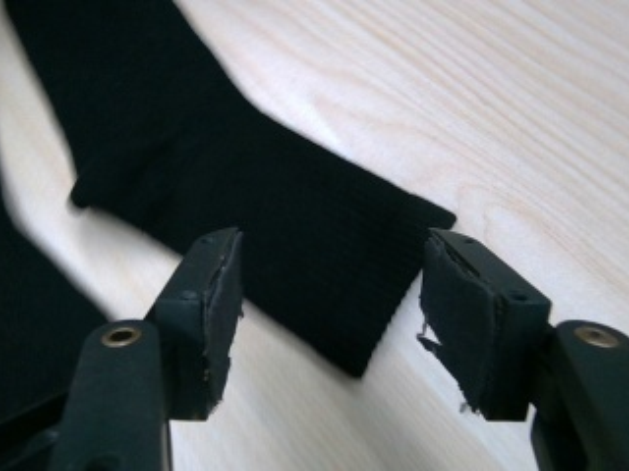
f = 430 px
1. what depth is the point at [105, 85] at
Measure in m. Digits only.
0.198
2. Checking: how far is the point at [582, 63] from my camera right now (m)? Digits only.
0.209
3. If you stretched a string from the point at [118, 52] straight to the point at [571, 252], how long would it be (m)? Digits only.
0.223
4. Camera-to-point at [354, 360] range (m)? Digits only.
0.150
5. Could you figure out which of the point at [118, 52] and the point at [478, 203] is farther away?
point at [118, 52]
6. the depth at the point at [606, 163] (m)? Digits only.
0.186
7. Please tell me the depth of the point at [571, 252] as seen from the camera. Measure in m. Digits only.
0.169
